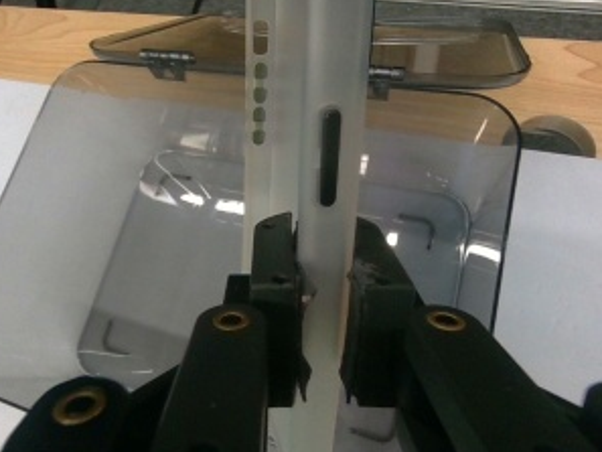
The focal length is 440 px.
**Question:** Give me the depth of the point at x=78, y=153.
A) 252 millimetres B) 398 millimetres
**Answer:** A)

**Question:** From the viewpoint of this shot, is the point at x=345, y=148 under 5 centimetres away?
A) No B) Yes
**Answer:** A)

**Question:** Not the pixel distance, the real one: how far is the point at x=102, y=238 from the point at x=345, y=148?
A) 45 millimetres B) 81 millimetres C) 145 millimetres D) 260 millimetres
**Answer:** D)

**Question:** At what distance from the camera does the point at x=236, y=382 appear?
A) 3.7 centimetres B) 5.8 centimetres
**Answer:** B)

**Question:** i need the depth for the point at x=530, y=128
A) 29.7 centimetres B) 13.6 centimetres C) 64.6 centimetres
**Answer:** A)

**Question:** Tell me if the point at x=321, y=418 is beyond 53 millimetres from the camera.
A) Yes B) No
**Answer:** A)

